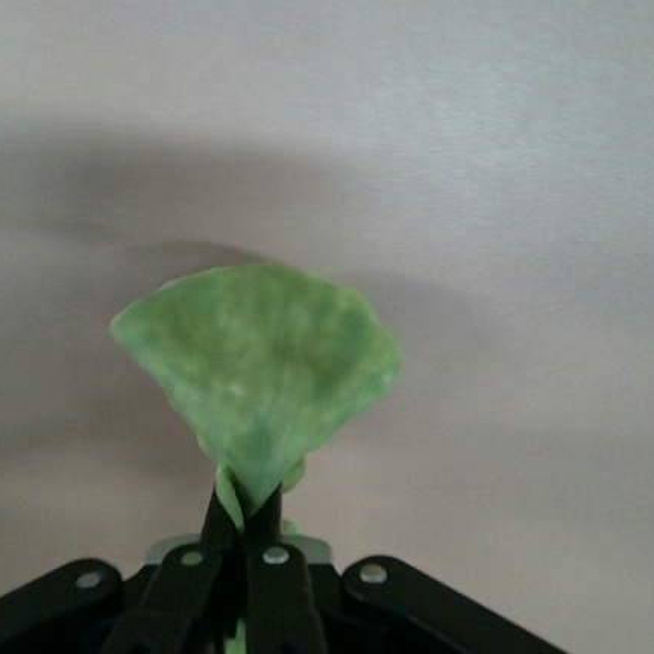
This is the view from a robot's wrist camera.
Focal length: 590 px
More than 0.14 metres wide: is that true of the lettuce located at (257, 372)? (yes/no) no
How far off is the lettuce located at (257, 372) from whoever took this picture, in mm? roughly 161 millimetres
